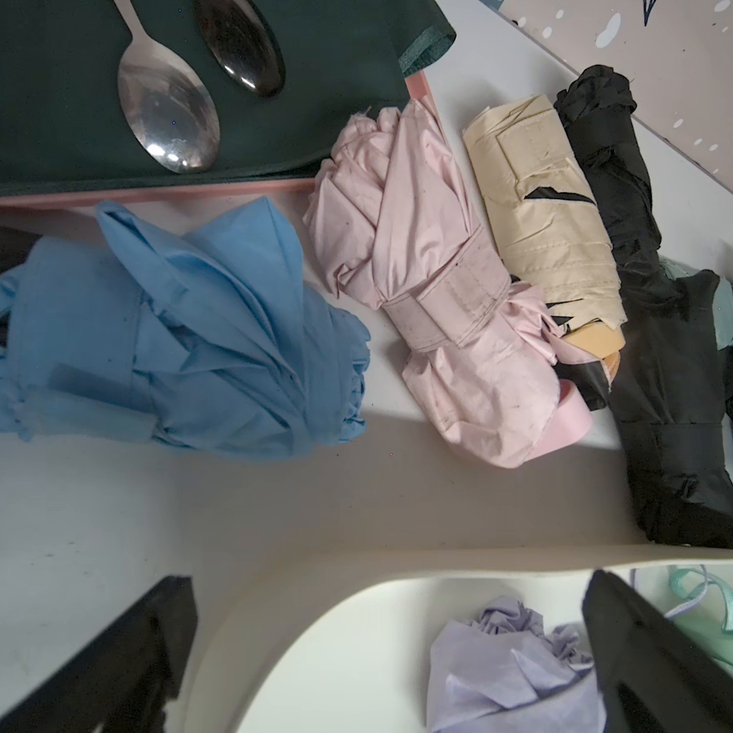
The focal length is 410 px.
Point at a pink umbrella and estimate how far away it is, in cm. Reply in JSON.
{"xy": [440, 299], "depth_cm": 18.5}
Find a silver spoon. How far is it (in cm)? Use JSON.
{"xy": [169, 108], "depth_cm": 18.1}
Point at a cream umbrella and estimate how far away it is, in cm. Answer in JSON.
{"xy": [542, 210], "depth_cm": 25.6}
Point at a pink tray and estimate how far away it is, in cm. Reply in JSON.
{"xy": [65, 197], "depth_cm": 15.4}
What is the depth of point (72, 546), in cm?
14.5
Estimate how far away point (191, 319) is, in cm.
12.1
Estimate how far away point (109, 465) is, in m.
0.155
